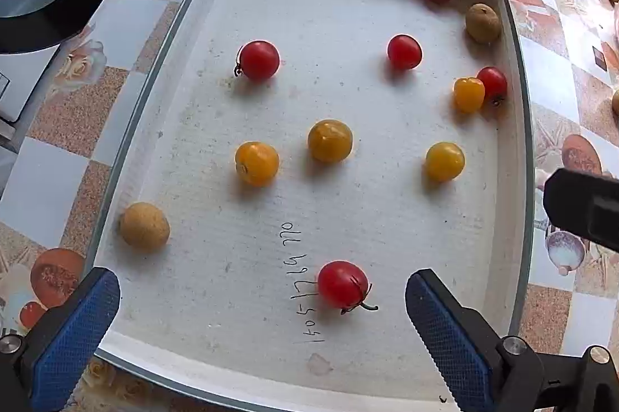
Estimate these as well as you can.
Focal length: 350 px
**right or left: where does the white tray at pixel <209, 323> have to go to get to the red tomato at pixel <344, 285>?**
Right.

**Is the yellow tomato at pixel <256, 158> too wide to fit in the gripper, which opens to 0.9 centimetres? Return a boolean.**
True

**Up or down: where is the white tray at pixel <209, 323> in the image relative to the yellow tomato at pixel <256, 158>?**
Down.

**To land on the red tomato at pixel <344, 285>, should the yellow tomato at pixel <256, 158> move up or down on screen?**
Down.

